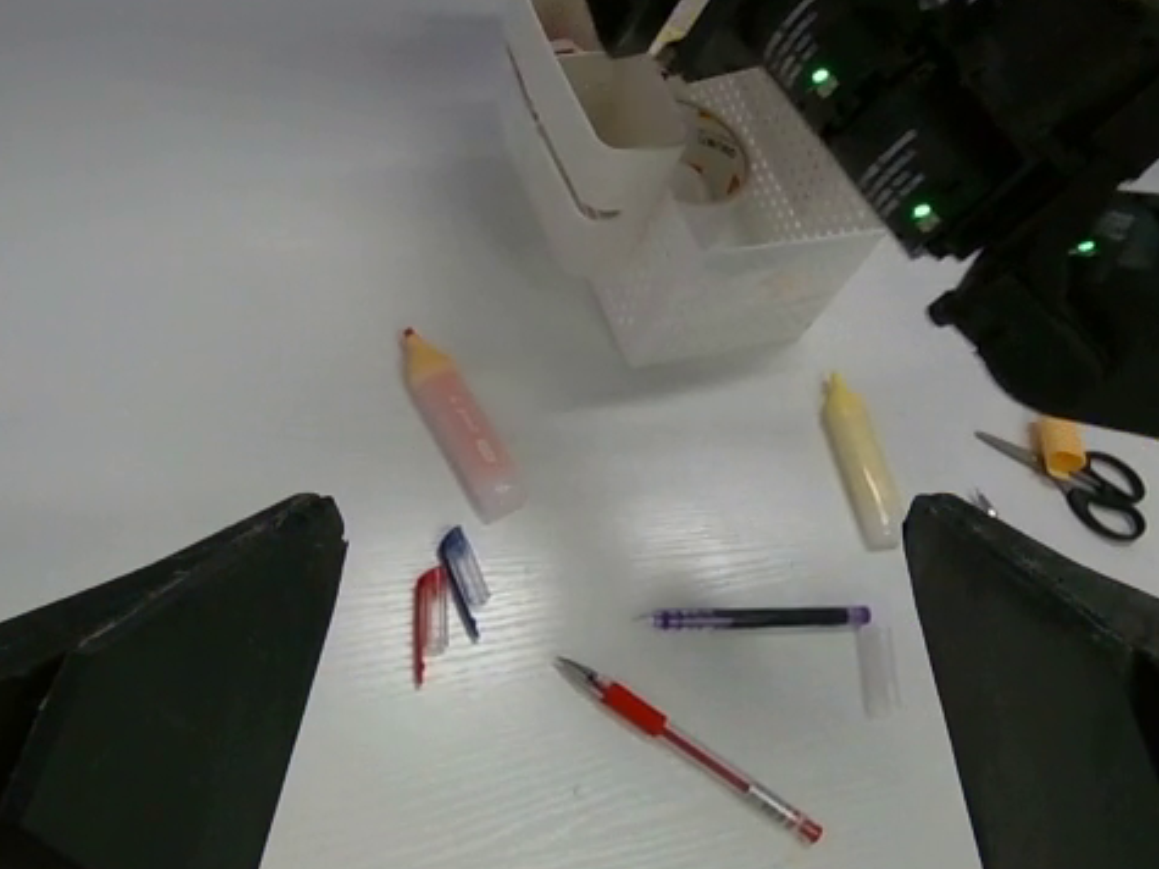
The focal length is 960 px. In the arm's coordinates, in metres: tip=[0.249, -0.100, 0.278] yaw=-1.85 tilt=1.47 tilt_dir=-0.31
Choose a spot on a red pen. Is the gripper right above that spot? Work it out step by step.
Red pen: pixel (606, 692)
Where the gripper would land: (413, 814)
Offset right in the picture ≈ 0.073 m
Offset up in the picture ≈ 0.052 m
Picture right, in the arm's axes = (cos(yaw), sin(yaw)) = (cos(-1.85), sin(-1.85)) = (-0.276, -0.961)
Picture up, in the arm's axes = (-sin(yaw), cos(yaw)) = (0.961, -0.276)
Move = offset right × picture right + offset up × picture up = 0.073 × (-0.276, -0.961) + 0.052 × (0.961, -0.276) = (0.030, -0.085) m
Target = tip + move = (0.249, -0.100) + (0.030, -0.085) = (0.279, -0.185) m
Length of the move = √(0.030² + (-0.085)²) = 0.090 m
Lined up (within 0.02 m)? 0.090 ≥ 0.02, so no
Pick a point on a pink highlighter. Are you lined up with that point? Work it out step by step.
Pink highlighter: pixel (474, 452)
Where the gripper would land: (413, 814)
Offset right in the picture ≈ 0.006 m
Offset up in the picture ≈ 0.154 m
Picture right, in the arm's axes = (cos(yaw), sin(yaw)) = (cos(-1.85), sin(-1.85)) = (-0.276, -0.961)
Picture up, in the arm's axes = (-sin(yaw), cos(yaw)) = (0.961, -0.276)
Move = offset right × picture right + offset up × picture up = 0.006 × (-0.276, -0.961) + 0.154 × (0.961, -0.276) = (0.146, -0.048) m
Target = tip + move = (0.249, -0.100) + (0.146, -0.048) = (0.395, -0.148) m
Length of the move = √(0.146² + (-0.048)²) = 0.154 m
Lined up (within 0.02 m)? 0.154 ≥ 0.02, so no
